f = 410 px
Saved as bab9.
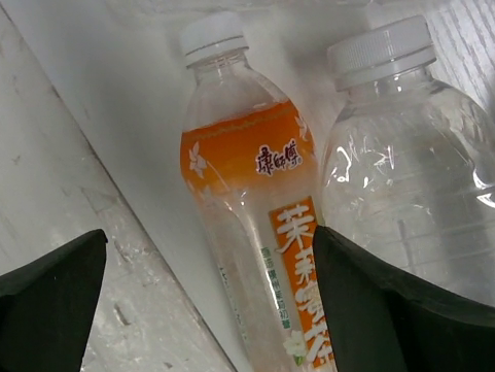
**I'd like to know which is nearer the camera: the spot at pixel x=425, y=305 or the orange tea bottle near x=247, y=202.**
the spot at pixel x=425, y=305

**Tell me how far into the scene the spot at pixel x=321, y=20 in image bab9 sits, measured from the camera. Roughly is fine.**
~0.21 m

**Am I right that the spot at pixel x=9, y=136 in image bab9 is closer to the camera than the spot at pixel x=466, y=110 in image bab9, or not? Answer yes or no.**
no

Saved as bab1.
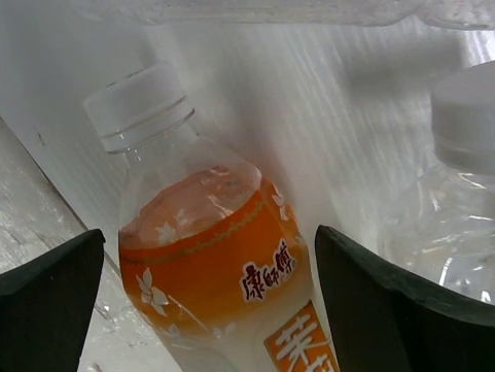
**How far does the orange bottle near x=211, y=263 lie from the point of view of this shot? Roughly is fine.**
~0.12 m

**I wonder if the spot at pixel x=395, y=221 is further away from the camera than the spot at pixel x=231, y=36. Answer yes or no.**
yes

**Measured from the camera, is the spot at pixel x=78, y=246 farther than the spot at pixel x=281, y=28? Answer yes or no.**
no

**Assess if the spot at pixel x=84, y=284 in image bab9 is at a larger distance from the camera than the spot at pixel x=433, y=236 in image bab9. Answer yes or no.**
no

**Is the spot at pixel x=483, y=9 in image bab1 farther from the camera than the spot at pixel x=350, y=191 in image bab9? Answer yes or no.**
no

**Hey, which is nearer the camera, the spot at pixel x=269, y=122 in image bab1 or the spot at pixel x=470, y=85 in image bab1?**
the spot at pixel x=470, y=85 in image bab1

